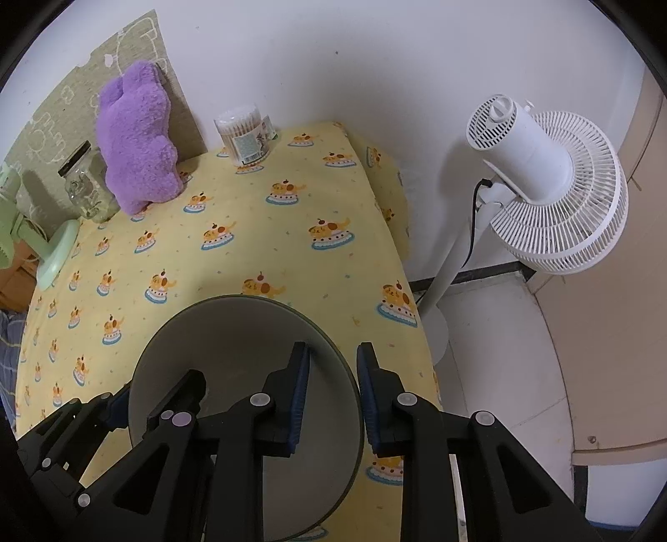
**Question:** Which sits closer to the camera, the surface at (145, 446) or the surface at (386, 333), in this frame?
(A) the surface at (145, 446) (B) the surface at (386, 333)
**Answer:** A

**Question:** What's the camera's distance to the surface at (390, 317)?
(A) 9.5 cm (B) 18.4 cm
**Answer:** B

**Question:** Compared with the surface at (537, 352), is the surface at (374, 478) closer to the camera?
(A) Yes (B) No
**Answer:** A

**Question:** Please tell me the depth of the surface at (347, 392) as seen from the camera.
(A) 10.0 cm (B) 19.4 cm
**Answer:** A

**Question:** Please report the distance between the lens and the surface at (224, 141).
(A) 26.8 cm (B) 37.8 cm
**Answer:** A

